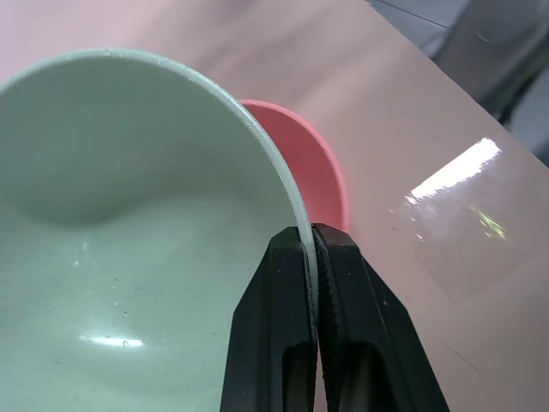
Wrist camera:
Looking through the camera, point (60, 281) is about 5.4 inches away.
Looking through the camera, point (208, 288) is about 4.9 inches away.
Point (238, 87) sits 10.5 inches from the camera.
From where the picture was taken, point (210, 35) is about 11.4 inches away.
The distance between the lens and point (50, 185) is 5.0 inches.
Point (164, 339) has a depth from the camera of 5.1 inches.
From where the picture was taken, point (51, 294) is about 5.4 inches away.
